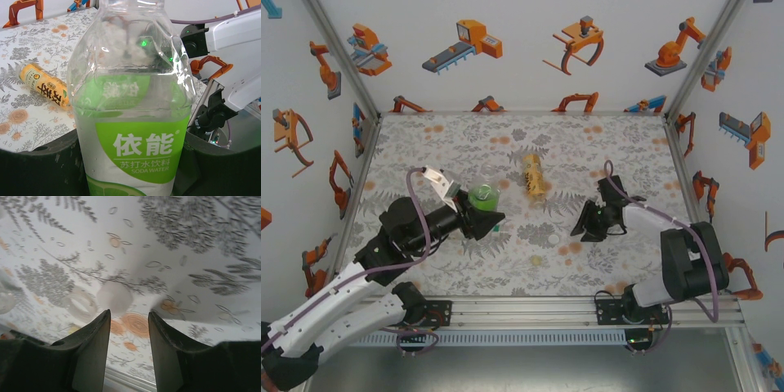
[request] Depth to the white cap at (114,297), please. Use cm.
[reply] Around 15.8 cm.
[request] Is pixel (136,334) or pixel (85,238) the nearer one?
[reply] The nearer one is pixel (85,238).
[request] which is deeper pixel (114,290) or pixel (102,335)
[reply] Pixel (114,290).
